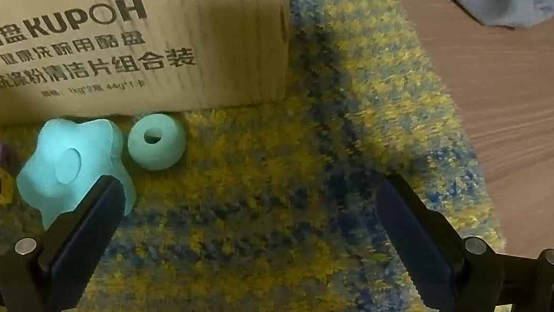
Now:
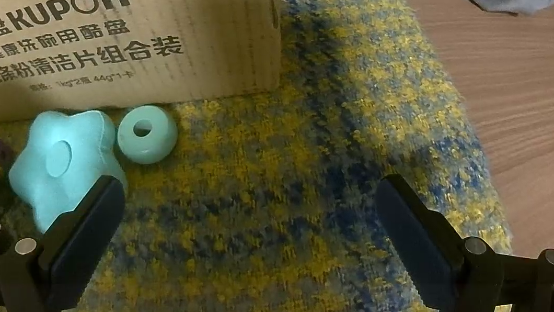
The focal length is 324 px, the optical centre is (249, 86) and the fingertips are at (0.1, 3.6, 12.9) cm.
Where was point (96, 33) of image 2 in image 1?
[112, 43]
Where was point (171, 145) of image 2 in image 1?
[179, 152]
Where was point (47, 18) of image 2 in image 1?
[64, 26]
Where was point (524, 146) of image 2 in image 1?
[517, 156]
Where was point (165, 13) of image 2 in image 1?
[180, 26]
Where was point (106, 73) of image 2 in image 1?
[119, 81]
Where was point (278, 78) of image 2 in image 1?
[284, 89]
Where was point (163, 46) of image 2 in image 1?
[177, 57]
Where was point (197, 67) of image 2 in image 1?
[207, 77]
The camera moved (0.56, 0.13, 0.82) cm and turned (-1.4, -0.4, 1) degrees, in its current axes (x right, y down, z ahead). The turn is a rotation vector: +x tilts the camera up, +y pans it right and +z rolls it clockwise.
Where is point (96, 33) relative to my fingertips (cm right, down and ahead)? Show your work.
Same point in image 1: (112, 43)
Lens distortion: too large to triangulate
Estimated depth ≈ 13.7 cm
Right of the camera ≈ -7.1 cm
Down from the camera ≈ -2.5 cm
From the fingertips = (right, down, depth) - fingertips = (-7.1, -2.5, 13.7) - (0.1, 3.6, 12.9) = (-7.2, -6.1, 0.8) cm
Between the fingers? no
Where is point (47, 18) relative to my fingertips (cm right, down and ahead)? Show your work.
Same point in image 1: (64, 26)
Lens distortion: too large to triangulate
Estimated depth ≈ 12.4 cm
Right of the camera ≈ -9.1 cm
Down from the camera ≈ -3.1 cm
From the fingertips = (right, down, depth) - fingertips = (-9.1, -3.1, 12.4) - (0.1, 3.6, 12.9) = (-9.2, -6.7, -0.5) cm
Between the fingers? no
